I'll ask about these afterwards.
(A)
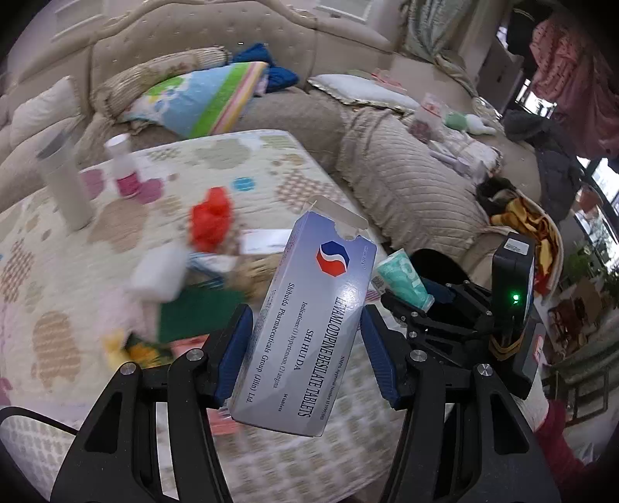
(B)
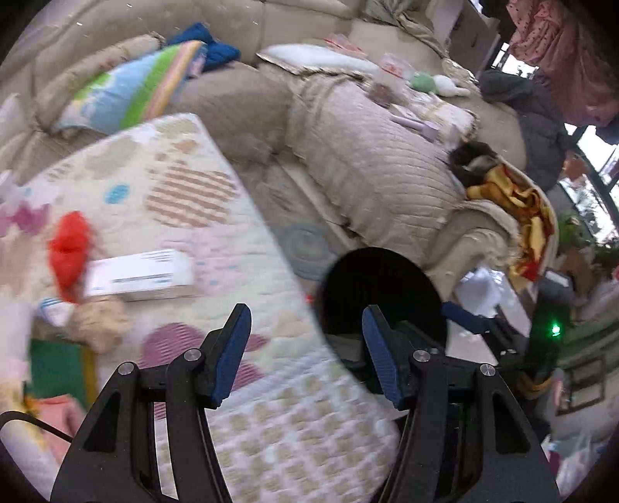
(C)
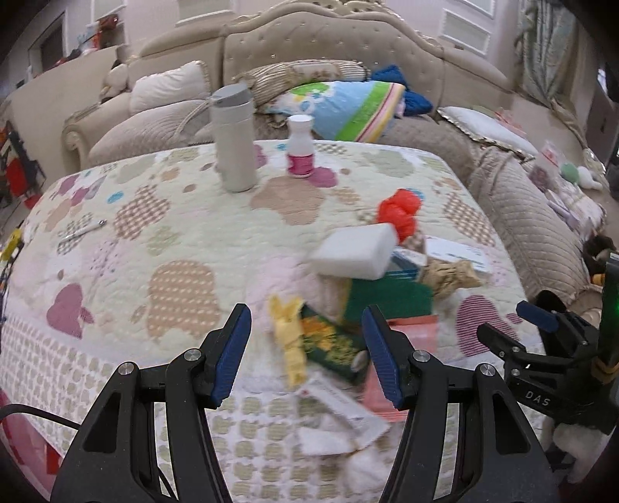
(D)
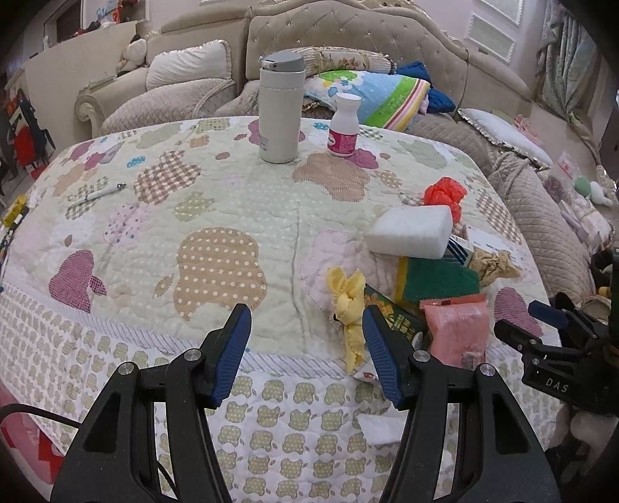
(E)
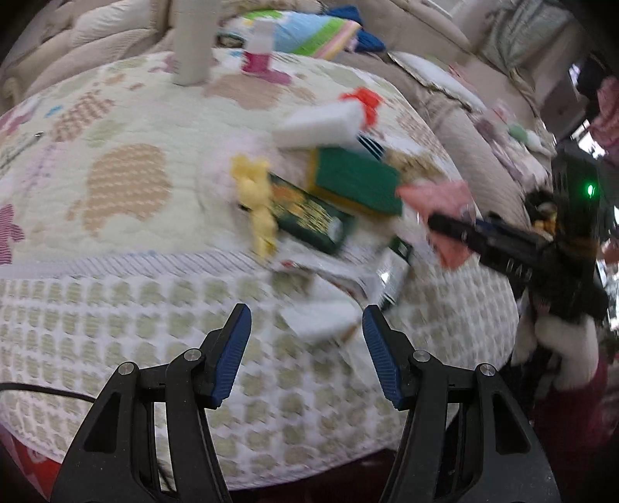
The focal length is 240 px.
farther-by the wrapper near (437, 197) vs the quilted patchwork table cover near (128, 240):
2.7 centimeters
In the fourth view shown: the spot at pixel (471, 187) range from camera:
38.9 centimeters
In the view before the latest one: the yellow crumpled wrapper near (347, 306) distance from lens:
19.1 centimeters
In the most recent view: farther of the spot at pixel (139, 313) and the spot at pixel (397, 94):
The spot at pixel (397, 94)
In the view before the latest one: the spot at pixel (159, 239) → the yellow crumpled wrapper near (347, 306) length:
22.9 centimeters
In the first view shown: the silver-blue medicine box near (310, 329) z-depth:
10.5 centimeters
